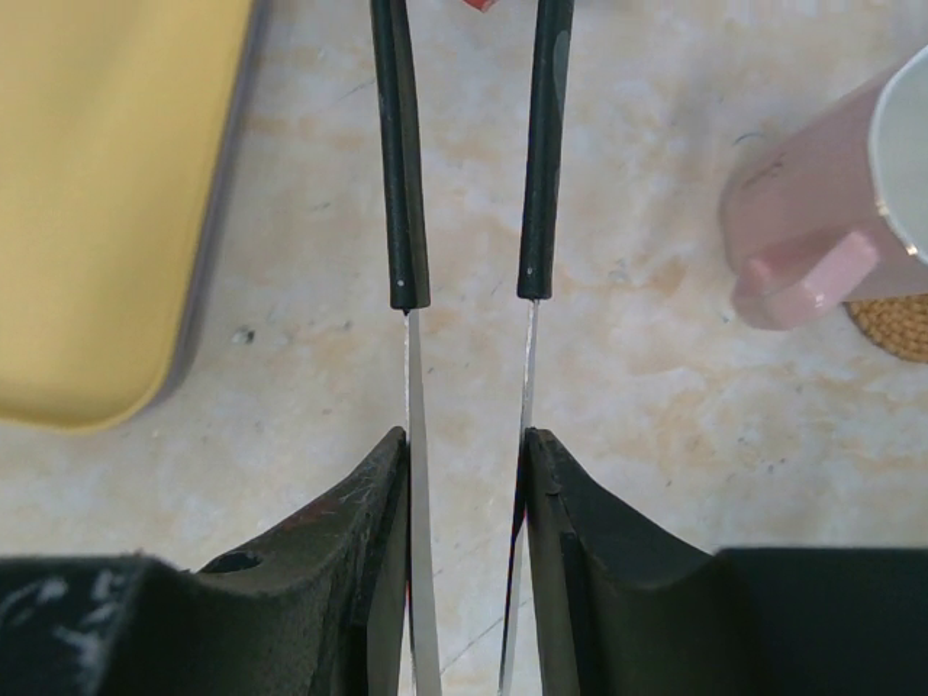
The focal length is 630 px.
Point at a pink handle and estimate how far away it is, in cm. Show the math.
Pixel: (801, 276)
Opposite edges: (736, 307), (874, 247)
Apparent size = sqrt((874 - 736)^2 + (307 - 247)^2) = 150 px
Real size: about 5.1 cm
Depth = focal length * real size / apparent size = 630 * 5.1 / 150 = 21.4 cm
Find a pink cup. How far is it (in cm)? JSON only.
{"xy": [912, 199], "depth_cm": 25.8}
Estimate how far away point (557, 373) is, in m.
0.29
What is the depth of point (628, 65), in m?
0.30
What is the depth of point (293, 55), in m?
0.28
